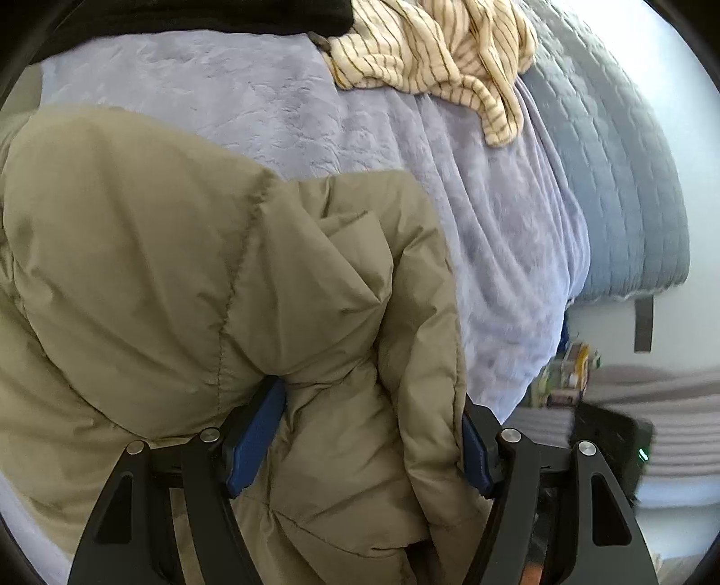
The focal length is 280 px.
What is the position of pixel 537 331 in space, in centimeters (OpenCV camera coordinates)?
(27.6, 3.9, 37.2)

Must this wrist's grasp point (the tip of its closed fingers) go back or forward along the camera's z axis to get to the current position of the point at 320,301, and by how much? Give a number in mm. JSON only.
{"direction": "back", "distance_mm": 32}

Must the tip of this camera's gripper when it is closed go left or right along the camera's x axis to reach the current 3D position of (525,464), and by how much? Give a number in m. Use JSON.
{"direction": "right", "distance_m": 0.046}

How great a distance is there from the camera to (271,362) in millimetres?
107

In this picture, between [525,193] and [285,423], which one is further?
[525,193]

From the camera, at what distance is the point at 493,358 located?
339mm

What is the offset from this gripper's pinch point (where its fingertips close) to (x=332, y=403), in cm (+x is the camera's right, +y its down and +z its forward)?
(-1.2, 0.6, -1.9)

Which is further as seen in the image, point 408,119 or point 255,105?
point 408,119

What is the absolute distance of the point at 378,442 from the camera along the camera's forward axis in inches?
3.93

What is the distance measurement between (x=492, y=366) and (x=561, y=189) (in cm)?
44.3

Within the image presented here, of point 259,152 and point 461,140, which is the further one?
point 461,140

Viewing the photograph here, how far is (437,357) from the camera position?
0.099m

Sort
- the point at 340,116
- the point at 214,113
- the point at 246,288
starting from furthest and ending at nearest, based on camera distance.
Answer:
the point at 340,116 → the point at 214,113 → the point at 246,288

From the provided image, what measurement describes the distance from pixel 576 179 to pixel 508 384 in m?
0.557

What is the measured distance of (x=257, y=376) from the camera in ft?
0.362

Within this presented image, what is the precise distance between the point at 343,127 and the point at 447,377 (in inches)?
9.51

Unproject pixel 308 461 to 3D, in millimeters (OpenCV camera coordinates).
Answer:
(-21, 60, 94)

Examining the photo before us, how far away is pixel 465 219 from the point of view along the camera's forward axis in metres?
0.324

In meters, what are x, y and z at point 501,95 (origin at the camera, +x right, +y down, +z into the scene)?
(0.238, -0.357, 0.325)

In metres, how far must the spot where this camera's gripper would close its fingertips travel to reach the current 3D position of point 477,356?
0.256

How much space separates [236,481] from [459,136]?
0.443 metres

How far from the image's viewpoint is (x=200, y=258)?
0.298 feet

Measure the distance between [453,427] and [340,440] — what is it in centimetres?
4.3

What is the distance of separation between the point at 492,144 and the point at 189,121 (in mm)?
411

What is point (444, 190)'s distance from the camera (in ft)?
0.991

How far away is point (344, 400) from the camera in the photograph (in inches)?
4.39

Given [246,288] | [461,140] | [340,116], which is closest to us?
[246,288]
